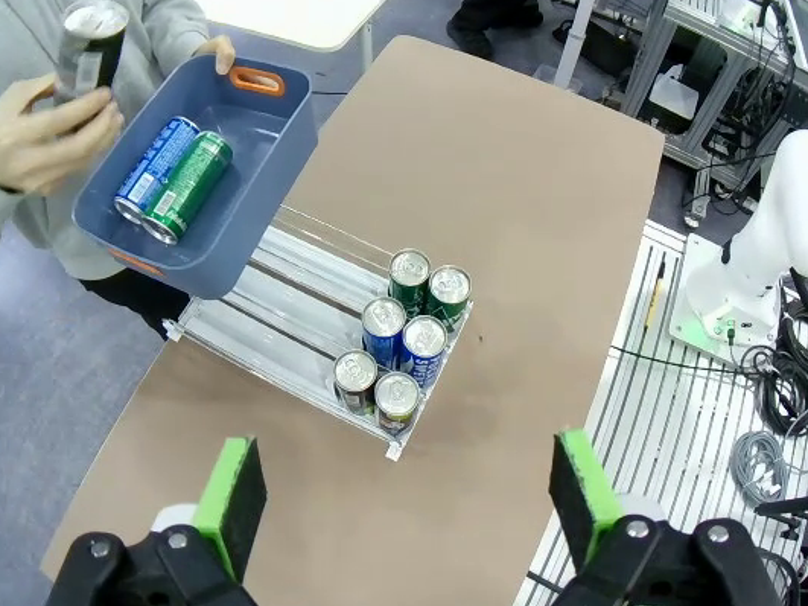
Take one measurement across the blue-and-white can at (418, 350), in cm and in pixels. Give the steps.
Real size ~ 4.7 cm
Edges: (403, 349), (444, 354)
Size in the image = sqrt((444 - 403)**2 + (354 - 349)**2) = 41 px
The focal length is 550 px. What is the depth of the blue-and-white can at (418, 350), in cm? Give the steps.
Depth = focal length * real size / size in the image = 550 * 4.7 / 41 = 63.0 cm
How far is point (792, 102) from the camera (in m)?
1.635
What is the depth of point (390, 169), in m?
0.918
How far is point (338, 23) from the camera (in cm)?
111.5
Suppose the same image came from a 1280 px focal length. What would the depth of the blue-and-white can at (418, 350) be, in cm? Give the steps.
Depth = focal length * real size / size in the image = 1280 * 4.7 / 41 = 146.7 cm
